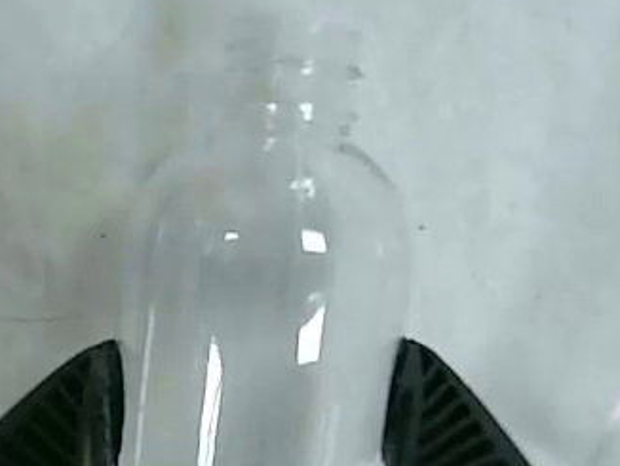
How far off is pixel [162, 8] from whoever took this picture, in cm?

13.7

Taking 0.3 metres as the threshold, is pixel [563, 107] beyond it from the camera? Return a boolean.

False

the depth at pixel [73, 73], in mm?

137

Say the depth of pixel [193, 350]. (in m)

0.145

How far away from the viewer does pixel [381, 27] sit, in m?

0.140

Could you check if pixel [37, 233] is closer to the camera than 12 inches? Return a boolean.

True

